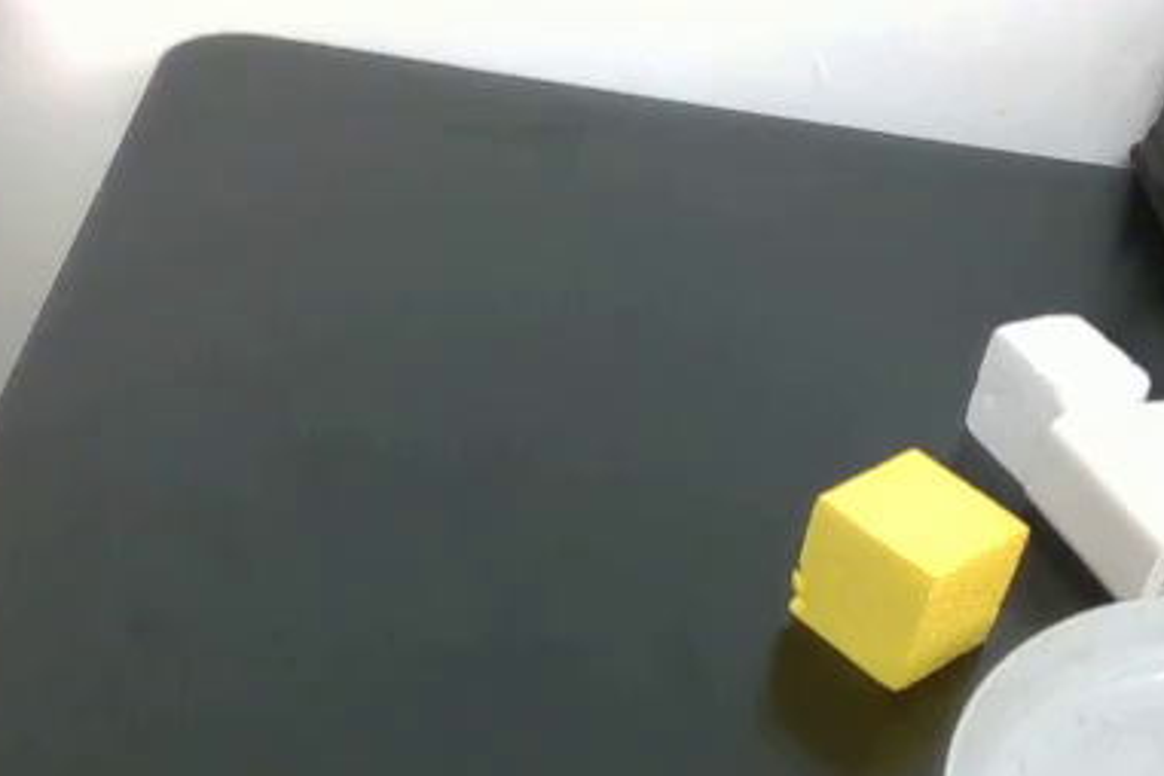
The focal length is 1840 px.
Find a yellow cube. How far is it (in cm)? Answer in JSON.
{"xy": [911, 554], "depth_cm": 41.9}
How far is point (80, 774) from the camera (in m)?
0.375
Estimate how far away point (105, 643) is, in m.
0.407
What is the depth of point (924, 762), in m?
0.416
